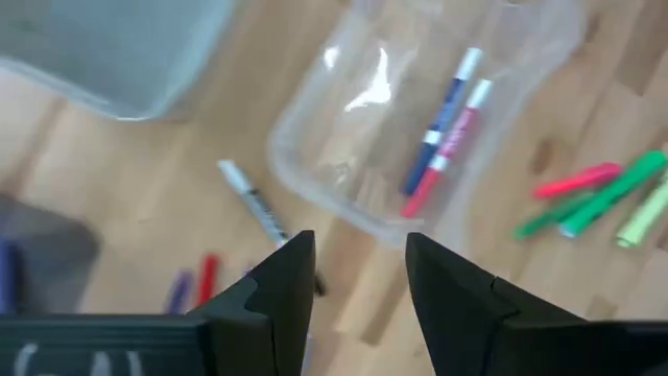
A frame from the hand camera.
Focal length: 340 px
- If you widened the canvas to add room next to the yellow marker seen at (631, 234) on the side away from the blue marker seen at (472, 59), which edge would you extend, left or right?
- right
- Is the yellow marker seen at (631, 234) inside a full-height crop that spans from the image's right edge to the gripper?
- yes
